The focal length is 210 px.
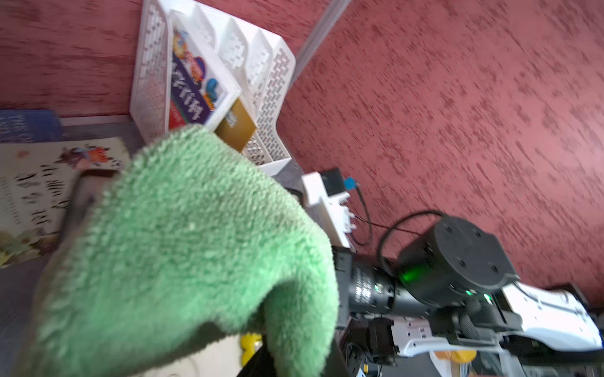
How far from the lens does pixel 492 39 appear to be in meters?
0.50

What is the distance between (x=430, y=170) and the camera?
0.65 meters

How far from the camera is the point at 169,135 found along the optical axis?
2.36 inches

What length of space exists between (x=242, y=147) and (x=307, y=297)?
41.1 centimetres

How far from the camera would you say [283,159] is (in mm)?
645

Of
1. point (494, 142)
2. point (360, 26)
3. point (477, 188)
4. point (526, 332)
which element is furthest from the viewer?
point (360, 26)

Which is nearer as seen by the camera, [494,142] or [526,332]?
[526,332]

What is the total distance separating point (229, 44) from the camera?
1.531ft

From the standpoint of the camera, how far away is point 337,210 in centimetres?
23.3

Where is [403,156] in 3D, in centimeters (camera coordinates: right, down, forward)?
(33.2, -9.0, 67.7)

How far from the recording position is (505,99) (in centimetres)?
51.5

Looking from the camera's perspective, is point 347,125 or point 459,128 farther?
point 347,125

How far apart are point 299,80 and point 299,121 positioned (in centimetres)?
14.1

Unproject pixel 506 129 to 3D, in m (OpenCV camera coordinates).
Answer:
(0.518, -0.134, 0.529)

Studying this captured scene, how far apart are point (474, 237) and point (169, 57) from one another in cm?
47.7

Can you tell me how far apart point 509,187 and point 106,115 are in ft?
3.34

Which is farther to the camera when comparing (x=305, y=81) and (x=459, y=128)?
(x=305, y=81)

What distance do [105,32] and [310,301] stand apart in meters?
0.54

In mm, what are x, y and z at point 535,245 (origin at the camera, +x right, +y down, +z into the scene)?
(621, 144, 556)

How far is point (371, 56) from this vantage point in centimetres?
64.9

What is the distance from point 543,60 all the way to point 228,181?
29.06 inches

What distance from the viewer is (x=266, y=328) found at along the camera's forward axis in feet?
0.21

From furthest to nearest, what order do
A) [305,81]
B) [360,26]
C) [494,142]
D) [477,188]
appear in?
[305,81] → [360,26] → [477,188] → [494,142]
